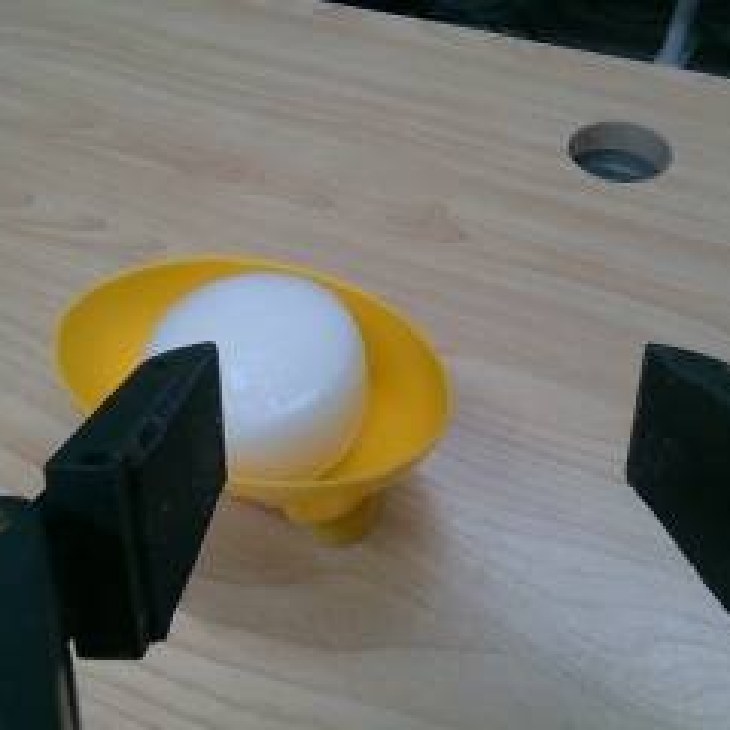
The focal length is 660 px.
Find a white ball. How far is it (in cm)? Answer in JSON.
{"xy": [272, 317], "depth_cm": 19.1}
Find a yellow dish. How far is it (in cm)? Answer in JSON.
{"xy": [333, 503], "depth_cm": 17.5}
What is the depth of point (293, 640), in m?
0.199
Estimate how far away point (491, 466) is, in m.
0.229
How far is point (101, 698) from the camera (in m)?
0.193
